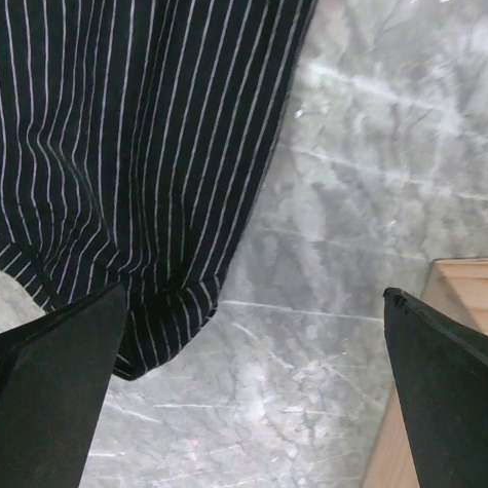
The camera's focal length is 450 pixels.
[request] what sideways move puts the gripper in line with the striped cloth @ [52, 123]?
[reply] I'd say 6.7 centimetres left.
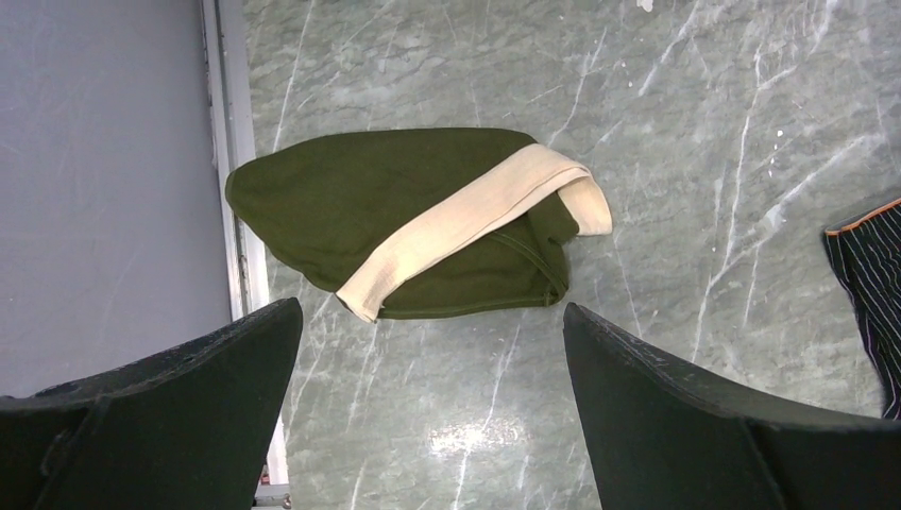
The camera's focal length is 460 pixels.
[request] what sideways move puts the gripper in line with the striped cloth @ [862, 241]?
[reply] I'd say 29.2 centimetres right.
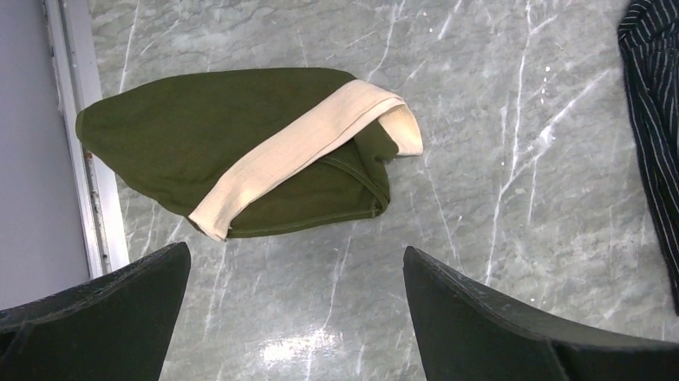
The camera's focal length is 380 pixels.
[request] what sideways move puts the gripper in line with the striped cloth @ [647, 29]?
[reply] I'd say 29.4 centimetres right.
